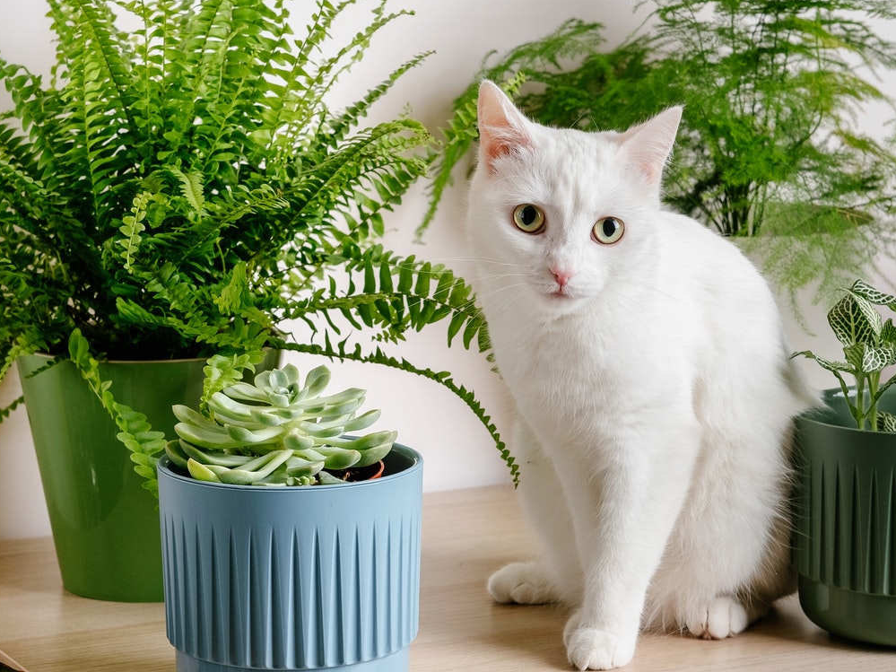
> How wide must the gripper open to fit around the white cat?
About 16.3 cm.
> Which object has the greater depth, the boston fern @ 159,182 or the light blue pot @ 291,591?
The boston fern.
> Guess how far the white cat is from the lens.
About 103.2 cm.
